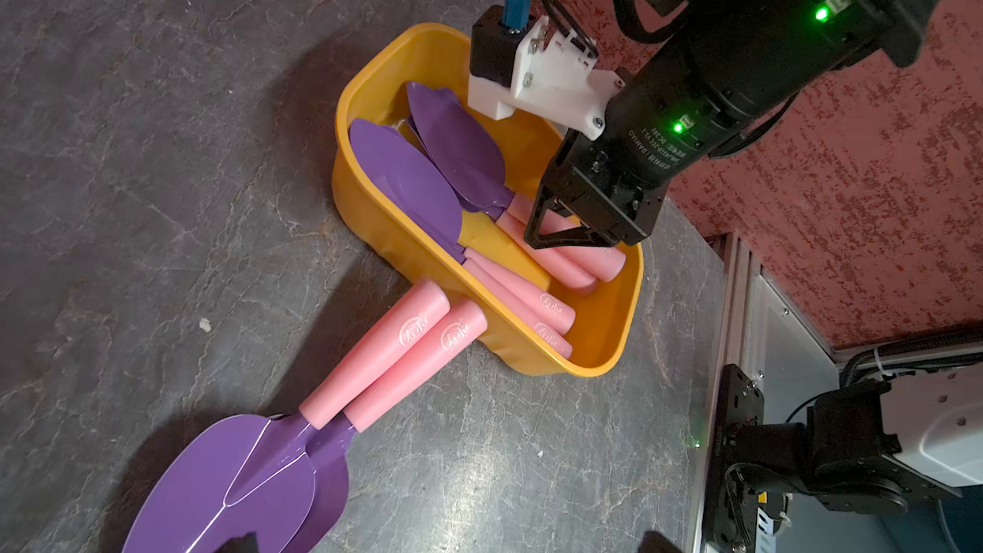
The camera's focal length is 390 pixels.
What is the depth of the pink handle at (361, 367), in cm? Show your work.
Actual span ≈ 10.1 cm
Edges: (308, 421), (440, 289)
Span in pixels = √((440 - 308)² + (421 - 289)²) = 187 px
Distance from the camera = focal length × actual span / span in pixels = 390 × 10.1 / 187 = 21.1 cm
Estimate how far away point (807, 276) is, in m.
0.57
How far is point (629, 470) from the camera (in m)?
0.35
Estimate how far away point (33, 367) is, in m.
0.18
